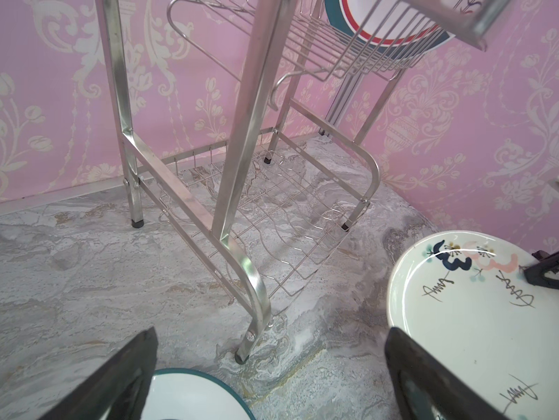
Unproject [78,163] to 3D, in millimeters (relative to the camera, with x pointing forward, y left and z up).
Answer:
(348, 309, 67)

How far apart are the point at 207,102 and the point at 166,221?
0.726ft

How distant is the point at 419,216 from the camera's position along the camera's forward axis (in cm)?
63.7

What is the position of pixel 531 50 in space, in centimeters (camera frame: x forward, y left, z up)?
(48.1, -50.0, 29.5)

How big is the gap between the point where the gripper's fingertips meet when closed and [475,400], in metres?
0.063

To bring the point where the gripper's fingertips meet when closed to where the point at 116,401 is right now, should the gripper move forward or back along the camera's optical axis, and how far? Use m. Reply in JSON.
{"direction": "back", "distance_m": 0.025}

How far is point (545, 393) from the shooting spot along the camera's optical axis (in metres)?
0.249

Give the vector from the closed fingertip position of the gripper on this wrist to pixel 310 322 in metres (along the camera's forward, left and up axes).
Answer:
(0.244, -0.048, -0.100)

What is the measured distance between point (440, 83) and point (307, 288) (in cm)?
57.8

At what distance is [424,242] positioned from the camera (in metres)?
0.316

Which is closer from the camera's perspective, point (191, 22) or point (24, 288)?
point (24, 288)

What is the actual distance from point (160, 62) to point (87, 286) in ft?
0.983

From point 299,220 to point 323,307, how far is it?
0.163m

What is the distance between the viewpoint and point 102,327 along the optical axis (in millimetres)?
252

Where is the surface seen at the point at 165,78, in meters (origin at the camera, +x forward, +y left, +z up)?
(0.355, 0.177, 0.190)

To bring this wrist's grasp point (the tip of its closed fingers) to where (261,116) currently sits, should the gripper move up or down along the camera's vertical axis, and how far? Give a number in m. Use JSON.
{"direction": "up", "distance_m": 0.098}

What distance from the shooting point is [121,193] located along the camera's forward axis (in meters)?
0.368

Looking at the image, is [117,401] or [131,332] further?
[131,332]

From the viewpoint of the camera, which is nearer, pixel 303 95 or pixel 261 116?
pixel 261 116

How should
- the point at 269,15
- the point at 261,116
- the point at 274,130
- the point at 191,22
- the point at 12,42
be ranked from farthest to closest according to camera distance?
the point at 274,130, the point at 191,22, the point at 12,42, the point at 261,116, the point at 269,15

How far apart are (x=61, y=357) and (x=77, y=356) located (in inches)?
0.50

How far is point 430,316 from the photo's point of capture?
29.2 cm

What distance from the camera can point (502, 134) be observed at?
0.545 meters

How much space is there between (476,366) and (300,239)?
10.50 inches

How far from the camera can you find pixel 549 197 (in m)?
0.528

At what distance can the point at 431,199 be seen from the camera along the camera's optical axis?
0.679 m

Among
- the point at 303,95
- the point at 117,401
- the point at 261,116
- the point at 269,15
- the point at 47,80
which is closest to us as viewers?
the point at 117,401
